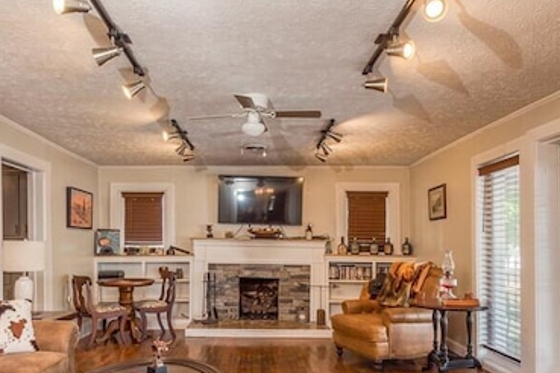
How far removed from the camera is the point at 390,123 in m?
4.45

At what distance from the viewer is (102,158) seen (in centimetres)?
598

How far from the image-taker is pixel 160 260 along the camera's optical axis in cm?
630

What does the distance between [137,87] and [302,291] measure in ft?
14.4

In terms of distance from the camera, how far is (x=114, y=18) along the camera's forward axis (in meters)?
2.34

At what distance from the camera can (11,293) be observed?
497 cm

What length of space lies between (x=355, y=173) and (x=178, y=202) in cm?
276

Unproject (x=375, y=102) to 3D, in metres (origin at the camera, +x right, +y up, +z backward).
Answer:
(0.79, 0.69, -3.80)

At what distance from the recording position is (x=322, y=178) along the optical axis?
674 cm

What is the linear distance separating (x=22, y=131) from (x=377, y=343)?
4222 mm

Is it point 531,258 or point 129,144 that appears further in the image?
point 129,144

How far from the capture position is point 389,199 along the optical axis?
673cm

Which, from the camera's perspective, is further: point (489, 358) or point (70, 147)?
point (70, 147)

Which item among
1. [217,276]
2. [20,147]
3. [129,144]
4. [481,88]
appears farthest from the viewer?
[217,276]

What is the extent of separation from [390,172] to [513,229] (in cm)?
277

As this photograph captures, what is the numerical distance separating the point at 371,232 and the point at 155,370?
4916 millimetres

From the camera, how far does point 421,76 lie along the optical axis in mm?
3239

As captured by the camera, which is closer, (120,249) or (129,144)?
(129,144)

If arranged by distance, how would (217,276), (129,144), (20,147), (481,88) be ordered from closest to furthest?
(481,88)
(20,147)
(129,144)
(217,276)

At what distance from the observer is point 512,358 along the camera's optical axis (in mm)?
4026

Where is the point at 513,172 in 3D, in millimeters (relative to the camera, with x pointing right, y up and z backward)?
(2147, 107, -4200)

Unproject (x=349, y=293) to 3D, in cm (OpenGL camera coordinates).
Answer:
(105, -166, -656)

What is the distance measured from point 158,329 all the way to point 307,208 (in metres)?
2.85
